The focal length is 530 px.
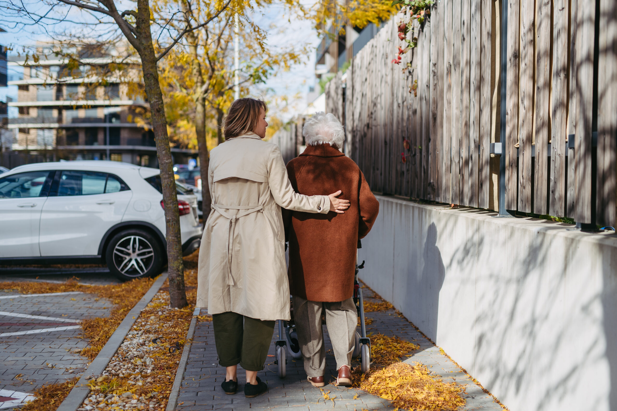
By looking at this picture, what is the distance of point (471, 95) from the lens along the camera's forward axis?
14.0 feet

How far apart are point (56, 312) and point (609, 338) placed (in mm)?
5659

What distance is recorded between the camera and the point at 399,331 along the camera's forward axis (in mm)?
5266

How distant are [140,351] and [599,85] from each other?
160 inches

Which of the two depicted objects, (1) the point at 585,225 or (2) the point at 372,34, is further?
(2) the point at 372,34

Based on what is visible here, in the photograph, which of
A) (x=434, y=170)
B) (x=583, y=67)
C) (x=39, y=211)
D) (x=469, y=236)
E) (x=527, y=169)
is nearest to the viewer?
(x=583, y=67)

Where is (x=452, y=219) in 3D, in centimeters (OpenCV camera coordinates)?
(120, 12, 439)

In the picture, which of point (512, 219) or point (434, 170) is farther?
point (434, 170)

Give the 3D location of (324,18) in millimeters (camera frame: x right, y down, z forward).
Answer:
(311, -3740, 10547)

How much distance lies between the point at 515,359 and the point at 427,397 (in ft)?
2.18

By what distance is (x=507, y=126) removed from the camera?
3.65 meters

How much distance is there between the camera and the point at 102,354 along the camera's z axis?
14.8 ft

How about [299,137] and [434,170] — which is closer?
[434,170]

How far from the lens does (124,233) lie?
777 cm

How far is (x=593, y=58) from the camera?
2617 mm

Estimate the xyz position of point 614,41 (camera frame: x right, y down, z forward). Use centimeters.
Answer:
(143, -76, 245)

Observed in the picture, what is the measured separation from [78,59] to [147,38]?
2314 mm

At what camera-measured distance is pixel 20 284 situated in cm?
746

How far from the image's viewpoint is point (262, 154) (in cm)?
365

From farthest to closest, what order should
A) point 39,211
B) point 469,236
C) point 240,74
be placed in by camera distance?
1. point 240,74
2. point 39,211
3. point 469,236

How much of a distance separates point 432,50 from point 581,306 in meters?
3.36

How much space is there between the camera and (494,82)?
13.0 ft

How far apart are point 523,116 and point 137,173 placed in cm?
628
